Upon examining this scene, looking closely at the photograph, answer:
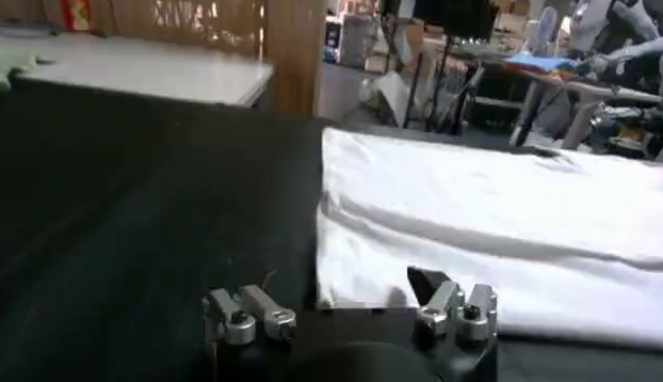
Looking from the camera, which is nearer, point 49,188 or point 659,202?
point 49,188

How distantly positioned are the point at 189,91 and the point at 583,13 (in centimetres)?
299.6

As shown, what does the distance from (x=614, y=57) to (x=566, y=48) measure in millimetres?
420

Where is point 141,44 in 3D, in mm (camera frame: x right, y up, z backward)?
(-582, 448, -1064)

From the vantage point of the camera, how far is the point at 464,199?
386 millimetres

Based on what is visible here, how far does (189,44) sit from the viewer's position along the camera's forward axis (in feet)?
3.816

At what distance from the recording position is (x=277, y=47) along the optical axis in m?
1.089

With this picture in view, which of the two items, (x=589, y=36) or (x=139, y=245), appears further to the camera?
(x=589, y=36)

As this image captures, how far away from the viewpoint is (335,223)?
311 mm

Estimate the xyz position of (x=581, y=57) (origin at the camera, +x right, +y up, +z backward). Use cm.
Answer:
(186.6, 99.8, -262.7)

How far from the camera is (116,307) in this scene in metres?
0.207

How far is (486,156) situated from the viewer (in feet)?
1.668

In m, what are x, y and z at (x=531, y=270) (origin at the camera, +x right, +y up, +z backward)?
(0.165, -0.065, -0.289)

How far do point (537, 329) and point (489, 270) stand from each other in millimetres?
57

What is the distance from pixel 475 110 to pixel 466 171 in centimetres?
416.5

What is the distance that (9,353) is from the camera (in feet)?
0.576

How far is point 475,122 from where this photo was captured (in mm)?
4172

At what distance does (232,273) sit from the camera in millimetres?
245

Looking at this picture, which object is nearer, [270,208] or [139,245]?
[139,245]

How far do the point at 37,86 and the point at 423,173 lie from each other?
0.607 meters

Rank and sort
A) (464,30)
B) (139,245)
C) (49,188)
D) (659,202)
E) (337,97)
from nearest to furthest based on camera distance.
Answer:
(139,245), (49,188), (659,202), (464,30), (337,97)

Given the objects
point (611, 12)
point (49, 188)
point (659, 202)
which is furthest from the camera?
point (611, 12)

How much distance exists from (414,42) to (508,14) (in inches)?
154.32
